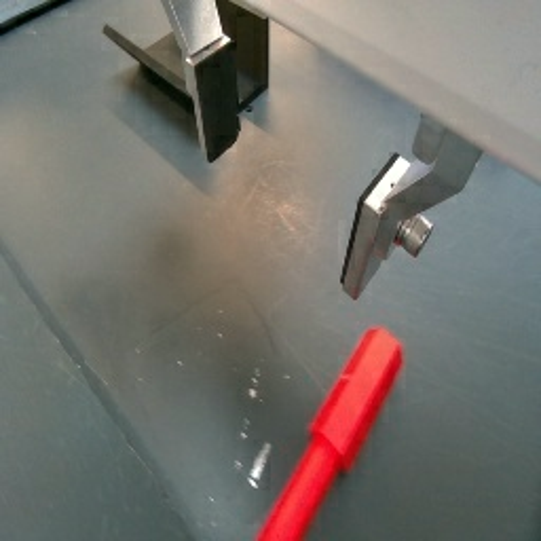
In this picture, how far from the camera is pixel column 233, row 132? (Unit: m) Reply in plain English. 0.177 m from the camera.
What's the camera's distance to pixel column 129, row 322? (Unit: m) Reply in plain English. I'd estimate 0.200 m.
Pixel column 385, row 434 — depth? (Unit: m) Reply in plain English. Its depth is about 0.171 m.
